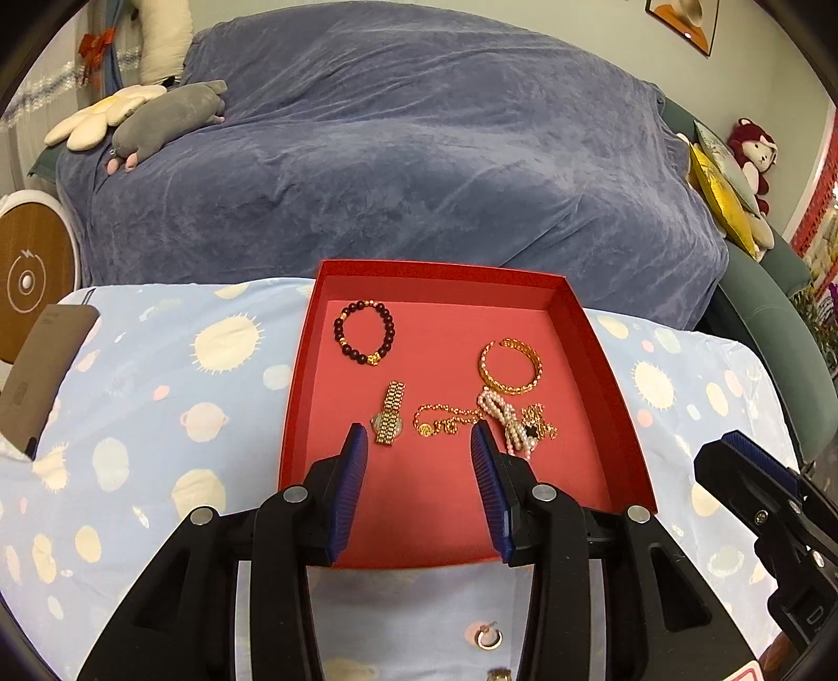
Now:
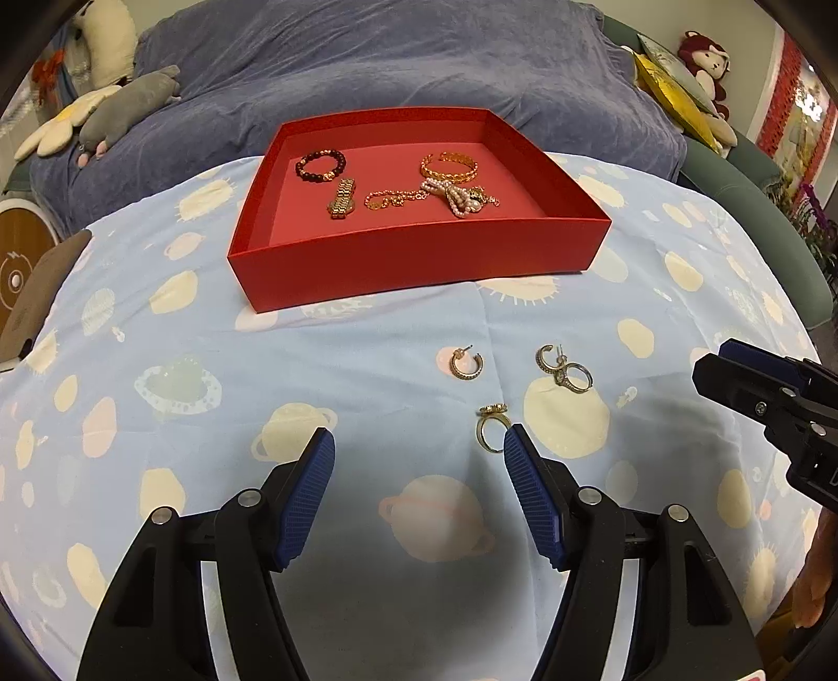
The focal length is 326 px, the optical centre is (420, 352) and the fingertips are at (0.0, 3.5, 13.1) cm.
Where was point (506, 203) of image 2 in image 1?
[563, 433]
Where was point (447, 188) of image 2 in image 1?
[506, 419]
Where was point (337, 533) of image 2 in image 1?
out of view
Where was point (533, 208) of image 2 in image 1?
[589, 443]
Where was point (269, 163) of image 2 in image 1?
[309, 330]
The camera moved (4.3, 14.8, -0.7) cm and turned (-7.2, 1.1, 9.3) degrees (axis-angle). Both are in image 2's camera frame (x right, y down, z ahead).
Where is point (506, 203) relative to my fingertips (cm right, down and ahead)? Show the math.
Match in image 1: (563, 433)
Lens distortion: too large to triangulate
Depth ~ 26.3 cm
Right of the camera ~ 7.7 cm
Down from the camera ~ -13.3 cm
Offset = (right, down, depth) - fingertips = (7.7, -13.3, 26.3) - (0.0, 3.5, 13.1) = (7.7, -16.8, 13.2) cm
Would closing now pinch that exact spot? no
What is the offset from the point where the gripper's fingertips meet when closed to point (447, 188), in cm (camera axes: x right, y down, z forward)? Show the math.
Match in image 1: (506, 419)
Lens distortion: too large to triangulate
Depth ~ 24.6 cm
Right of the camera ~ 2.2 cm
Down from the camera ~ -13.7 cm
Offset = (right, down, depth) - fingertips = (2.2, -13.7, 24.6) - (0.0, 3.5, 13.1) = (2.2, -17.2, 11.5) cm
Would closing now pinch that exact spot? no
